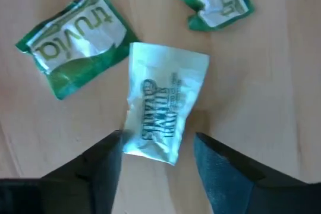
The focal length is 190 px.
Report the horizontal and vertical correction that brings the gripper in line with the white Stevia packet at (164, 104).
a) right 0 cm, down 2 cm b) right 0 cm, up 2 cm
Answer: b)
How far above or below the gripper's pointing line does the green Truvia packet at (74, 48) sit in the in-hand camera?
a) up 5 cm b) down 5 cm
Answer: a)
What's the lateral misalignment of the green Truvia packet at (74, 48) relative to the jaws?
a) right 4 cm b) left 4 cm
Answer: b)
